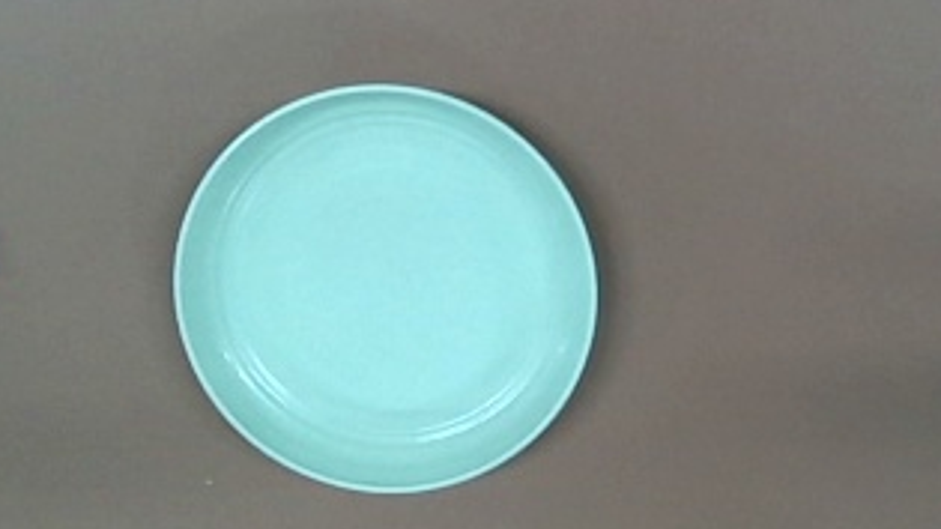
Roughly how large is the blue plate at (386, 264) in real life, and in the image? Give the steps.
True size ≈ 19.8 cm
Edges: (174, 289), (595, 289)
Size in the image = 595 - 174 = 421 px
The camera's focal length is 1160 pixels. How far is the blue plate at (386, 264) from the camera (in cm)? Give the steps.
Depth = focal length * true size / size in the image = 1160 * 19.8 / 421 = 54.6 cm
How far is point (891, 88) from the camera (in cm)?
54.3
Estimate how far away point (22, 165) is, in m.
0.558
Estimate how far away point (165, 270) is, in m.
0.568
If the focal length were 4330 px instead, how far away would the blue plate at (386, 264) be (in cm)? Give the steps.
Depth = focal length * true size / size in the image = 4330 * 19.8 / 421 = 203.6 cm
